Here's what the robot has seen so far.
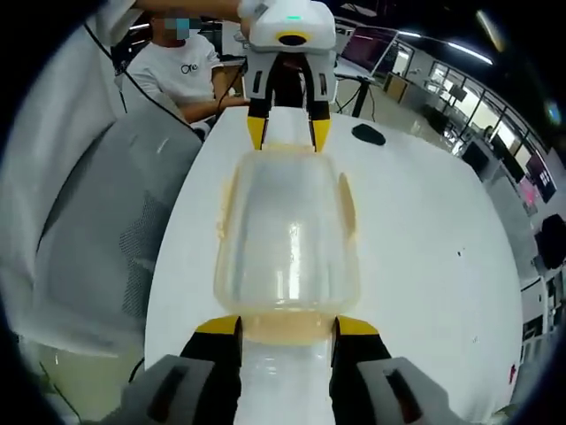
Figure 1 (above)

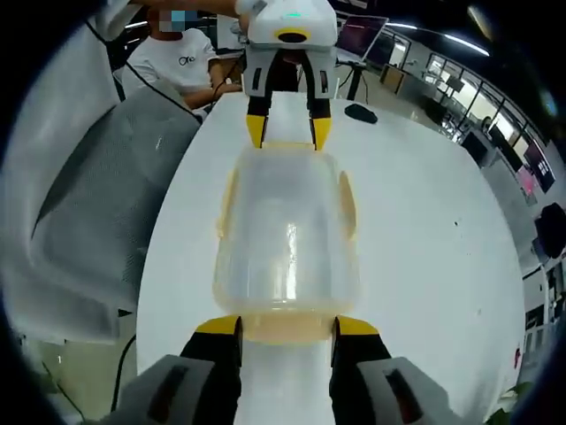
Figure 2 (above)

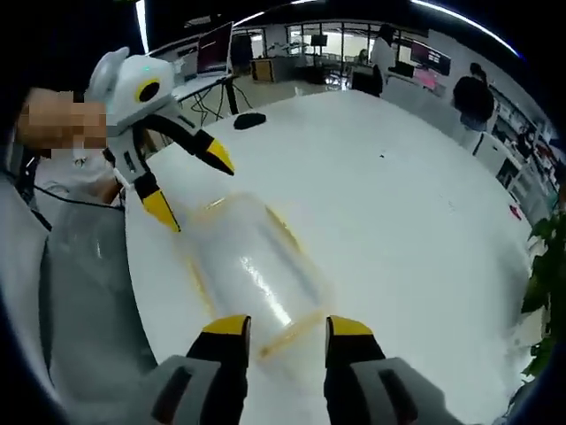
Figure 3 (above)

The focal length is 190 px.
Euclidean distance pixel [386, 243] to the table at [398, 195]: 12.4 cm
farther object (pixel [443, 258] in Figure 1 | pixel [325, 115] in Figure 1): pixel [443, 258] in Figure 1
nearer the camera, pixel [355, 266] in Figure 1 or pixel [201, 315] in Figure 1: pixel [201, 315] in Figure 1
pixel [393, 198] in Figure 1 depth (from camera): 33.8 cm
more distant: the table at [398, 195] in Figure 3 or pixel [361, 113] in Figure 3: pixel [361, 113] in Figure 3
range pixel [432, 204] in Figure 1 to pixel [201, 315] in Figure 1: 52.2 cm
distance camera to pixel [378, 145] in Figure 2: 38.5 cm
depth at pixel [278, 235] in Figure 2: 20.6 cm
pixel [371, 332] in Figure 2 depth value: 7.8 cm
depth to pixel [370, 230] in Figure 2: 26.2 cm
